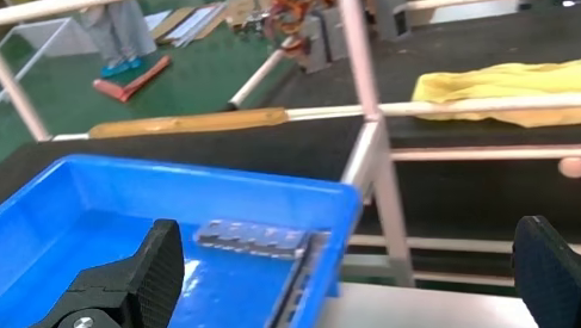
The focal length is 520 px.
[request] From where the camera stands, is the point at (562, 322) or the point at (184, 93) closer?
[reply] The point at (562, 322).
[request] Under 7.6 m from the camera, the point at (51, 97)?
[reply] Yes.
[request] Is the distance from the camera to the point at (91, 115) greater than the distance to the point at (214, 49)?
[reply] No.
[request] How far from the camera would you say the point at (481, 200) is?
[reply] 1.41 m.
[request] What depth does the camera see the point at (331, 48) at?
[reply] 1.57 m.
[request] Based on this photo, what's the distance between the point at (51, 97) and the point at (214, 49)?
[reply] 1.45 m.
